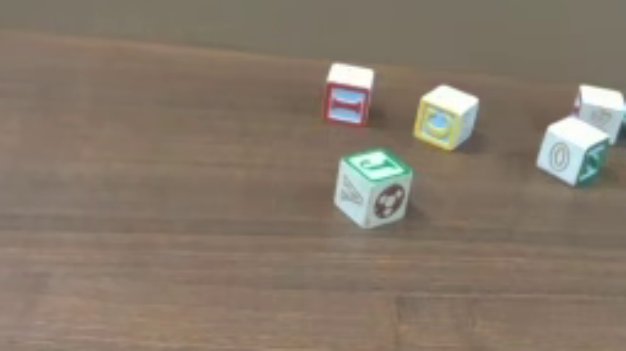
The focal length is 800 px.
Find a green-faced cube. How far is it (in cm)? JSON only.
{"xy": [376, 175], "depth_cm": 42.6}
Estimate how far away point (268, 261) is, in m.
0.398
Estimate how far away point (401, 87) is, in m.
0.600
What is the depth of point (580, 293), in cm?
41.2
